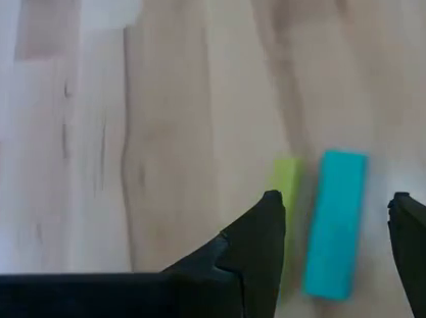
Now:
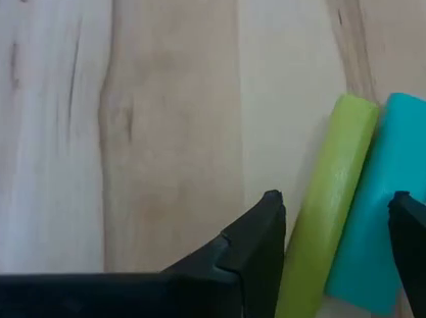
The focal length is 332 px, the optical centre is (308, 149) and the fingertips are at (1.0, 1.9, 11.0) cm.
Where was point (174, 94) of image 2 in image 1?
[170, 153]
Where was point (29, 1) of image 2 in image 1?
[71, 95]
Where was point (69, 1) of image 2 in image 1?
[97, 92]
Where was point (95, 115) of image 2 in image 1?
[119, 171]
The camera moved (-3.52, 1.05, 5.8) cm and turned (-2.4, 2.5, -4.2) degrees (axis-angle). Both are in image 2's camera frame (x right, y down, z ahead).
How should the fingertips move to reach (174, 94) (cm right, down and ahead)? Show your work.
Match in image 1: (170, 153)
Lens distortion: small
With the camera's turn undone = (170, 153) rotated by (2.4, -2.5, 4.2) degrees = (153, 128)
Parallax in y = 128 - 94 = 34 px
Pixels from centre = 128 - 149 = -21 px
Depth = (focal length * move down - pixels from centre * move ahead) / parallax = (332 * 1.05 - (-21) * 5.8) / 34 = (348.6 - (-121.8)) / 34 = 470.4 / 34 = 13.8 cm
Right of the camera = (x - centre x) * depth / focal length = (174 - 308) * 13.8 / 332 = -5.6 cm
Down from the camera = (y - centre y) * depth / focal length = (94 - 149) * 13.8 / 332 = -2.3 cm
From the fingertips = (right, down, depth) - fingertips = (-5.6, -2.3, 13.8) - (1.0, 1.9, 11.0) = (-6.6, -4.2, 2.8) cm
Between the fingers? no
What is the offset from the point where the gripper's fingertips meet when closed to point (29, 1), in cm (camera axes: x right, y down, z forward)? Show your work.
Match in image 1: (71, 95)
Lens distortion: small
With the camera's turn undone = (71, 95) rotated by (2.4, -2.5, 4.2) degrees = (52, 60)
Parallax in y = 60 - 1 = 59 px
Pixels from centre = 60 - 149 = -89 px
Depth = (focal length * move down - pixels from centre * move ahead) / parallax = (332 * 1.05 - (-89) * 5.8) / 59 = (348.6 - (-516.2)) / 59 = 864.8 / 59 = 14.7 cm
Right of the camera: about -12.5 cm
Down from the camera: about -6.6 cm
From the fingertips = (right, down, depth) - fingertips = (-12.5, -6.6, 14.7) - (1.0, 1.9, 11.0) = (-13.5, -8.5, 3.7) cm
Between the fingers? no
